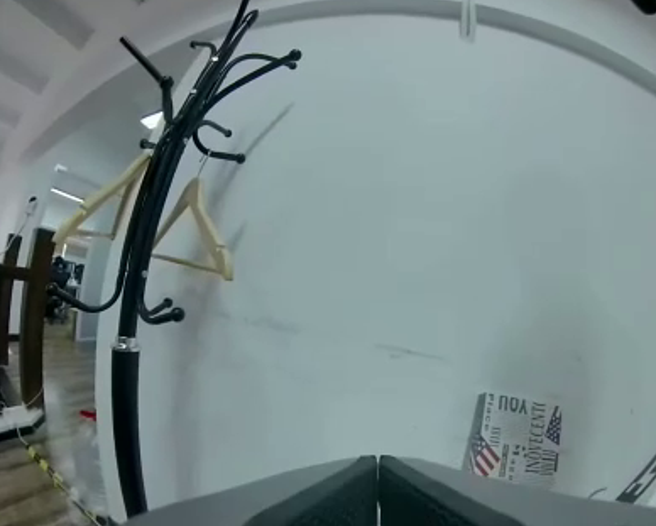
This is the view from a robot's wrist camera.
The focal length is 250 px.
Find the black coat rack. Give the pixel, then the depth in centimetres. (147, 232), 43 cm
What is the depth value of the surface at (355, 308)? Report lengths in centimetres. approx. 51 cm
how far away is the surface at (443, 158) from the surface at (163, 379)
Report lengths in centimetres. approx. 90 cm
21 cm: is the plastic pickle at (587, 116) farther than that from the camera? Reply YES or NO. I don't see the plastic pickle anywhere in the frame.
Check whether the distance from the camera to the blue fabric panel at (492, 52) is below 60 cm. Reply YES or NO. This photo doesn't show any blue fabric panel.
